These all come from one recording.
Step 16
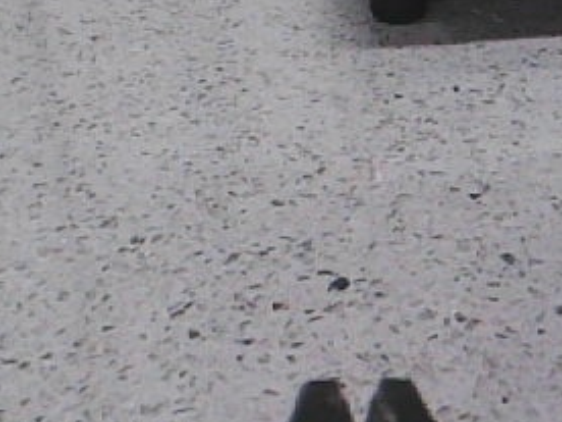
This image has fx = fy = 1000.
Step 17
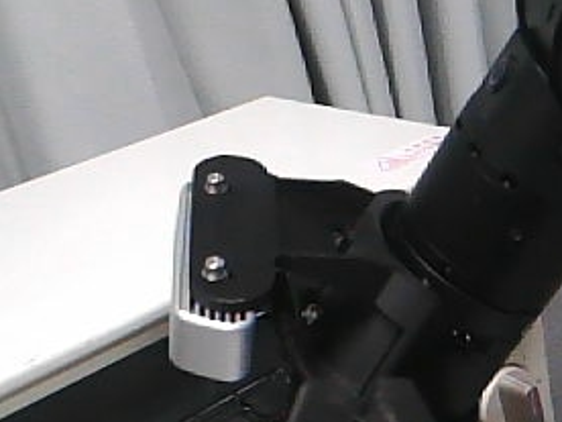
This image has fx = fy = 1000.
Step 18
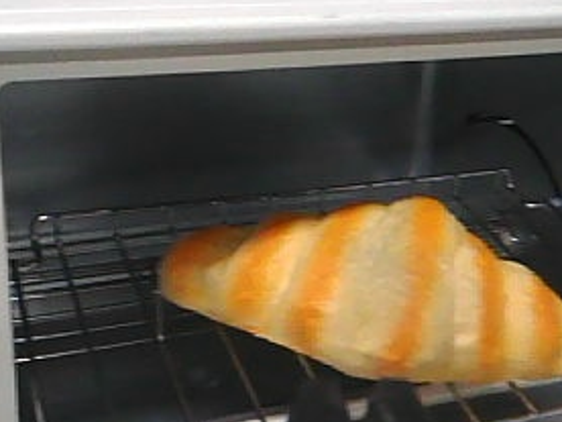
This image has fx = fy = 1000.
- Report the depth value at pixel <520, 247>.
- Approx. 48.7 centimetres.
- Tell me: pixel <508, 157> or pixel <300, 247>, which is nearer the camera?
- Pixel <300, 247>.
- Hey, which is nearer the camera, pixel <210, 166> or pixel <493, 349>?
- Pixel <493, 349>.
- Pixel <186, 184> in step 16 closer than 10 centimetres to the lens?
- No.
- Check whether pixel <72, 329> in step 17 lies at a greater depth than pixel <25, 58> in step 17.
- No.
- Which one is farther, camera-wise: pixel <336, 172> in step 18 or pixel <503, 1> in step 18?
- Pixel <336, 172> in step 18.
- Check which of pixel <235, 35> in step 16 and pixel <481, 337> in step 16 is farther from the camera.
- Pixel <235, 35> in step 16.
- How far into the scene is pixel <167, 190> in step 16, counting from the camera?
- Approx. 23.7 centimetres.
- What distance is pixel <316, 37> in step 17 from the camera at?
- Approx. 76.5 centimetres.
